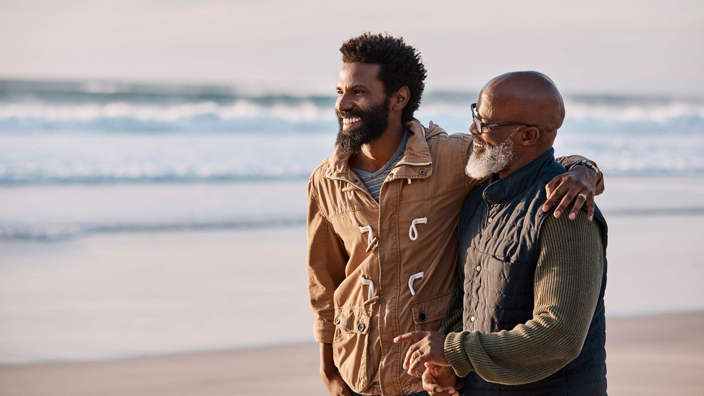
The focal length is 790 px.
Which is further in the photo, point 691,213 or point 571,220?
point 691,213

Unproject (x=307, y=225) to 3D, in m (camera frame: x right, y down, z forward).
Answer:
(-0.19, 0.12, 3.33)

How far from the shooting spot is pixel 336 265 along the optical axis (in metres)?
3.36

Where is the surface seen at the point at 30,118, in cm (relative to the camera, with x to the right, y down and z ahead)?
(-751, -186, 1855)

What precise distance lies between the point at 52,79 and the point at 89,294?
15.8 m

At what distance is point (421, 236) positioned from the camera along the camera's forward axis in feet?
9.68

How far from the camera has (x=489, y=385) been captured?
99.3 inches

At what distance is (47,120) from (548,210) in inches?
717

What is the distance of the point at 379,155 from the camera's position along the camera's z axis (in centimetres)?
323

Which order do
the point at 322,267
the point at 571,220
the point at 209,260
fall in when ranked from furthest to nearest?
the point at 209,260, the point at 322,267, the point at 571,220

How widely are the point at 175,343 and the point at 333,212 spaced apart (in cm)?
321

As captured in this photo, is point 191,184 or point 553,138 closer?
point 553,138

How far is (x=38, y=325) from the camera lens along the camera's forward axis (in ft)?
20.5

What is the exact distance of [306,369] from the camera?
5.64 metres

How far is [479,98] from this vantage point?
2.75m

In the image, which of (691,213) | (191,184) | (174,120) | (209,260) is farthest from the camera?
(174,120)

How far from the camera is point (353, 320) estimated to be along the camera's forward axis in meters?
3.10

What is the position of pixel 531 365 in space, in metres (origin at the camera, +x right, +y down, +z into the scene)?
(0.52, 0.49, 2.30)

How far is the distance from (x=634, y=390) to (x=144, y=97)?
1814 centimetres

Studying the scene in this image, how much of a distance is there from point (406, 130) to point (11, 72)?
20291 mm

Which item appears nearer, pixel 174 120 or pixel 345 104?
pixel 345 104

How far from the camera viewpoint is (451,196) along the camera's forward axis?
9.78 feet

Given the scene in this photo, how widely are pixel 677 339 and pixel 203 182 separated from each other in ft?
29.2
